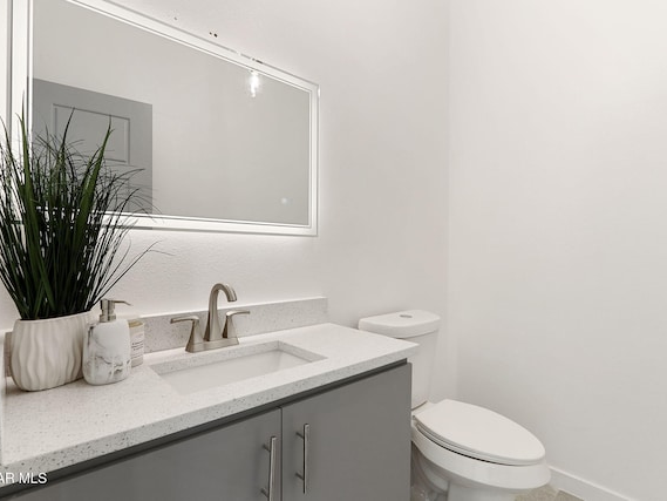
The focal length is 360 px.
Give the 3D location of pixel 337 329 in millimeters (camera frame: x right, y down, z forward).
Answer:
(14, 289, 1329)

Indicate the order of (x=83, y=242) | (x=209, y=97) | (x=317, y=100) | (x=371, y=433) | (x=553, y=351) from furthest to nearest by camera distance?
(x=553, y=351)
(x=317, y=100)
(x=209, y=97)
(x=371, y=433)
(x=83, y=242)

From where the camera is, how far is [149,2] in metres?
1.05

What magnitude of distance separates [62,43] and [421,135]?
60.6 inches

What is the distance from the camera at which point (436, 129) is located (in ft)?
6.71

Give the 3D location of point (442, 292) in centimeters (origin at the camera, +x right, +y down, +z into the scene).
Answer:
(63, 24, 207)

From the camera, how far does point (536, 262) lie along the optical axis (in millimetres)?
1805

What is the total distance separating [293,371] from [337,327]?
48 centimetres

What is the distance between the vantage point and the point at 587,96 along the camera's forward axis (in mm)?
1663

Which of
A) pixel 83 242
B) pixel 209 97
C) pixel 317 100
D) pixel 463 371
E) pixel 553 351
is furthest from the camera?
pixel 463 371

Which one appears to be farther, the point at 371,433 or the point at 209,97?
the point at 209,97

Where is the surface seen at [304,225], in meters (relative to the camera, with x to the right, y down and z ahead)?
(-0.11, -0.09, 1.40)

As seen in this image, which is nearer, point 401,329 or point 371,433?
point 371,433

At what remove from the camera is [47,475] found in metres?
0.54

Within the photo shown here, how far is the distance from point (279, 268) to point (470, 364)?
1.35 metres

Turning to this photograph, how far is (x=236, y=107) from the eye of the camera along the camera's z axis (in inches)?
48.6

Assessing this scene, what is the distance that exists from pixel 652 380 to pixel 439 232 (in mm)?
1128

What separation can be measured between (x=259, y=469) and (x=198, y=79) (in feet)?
3.62

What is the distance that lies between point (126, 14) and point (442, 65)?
1.67 m

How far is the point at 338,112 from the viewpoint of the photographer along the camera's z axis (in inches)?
60.1

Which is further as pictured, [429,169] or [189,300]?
[429,169]

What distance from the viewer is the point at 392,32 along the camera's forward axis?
1776mm

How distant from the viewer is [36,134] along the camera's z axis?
2.89ft
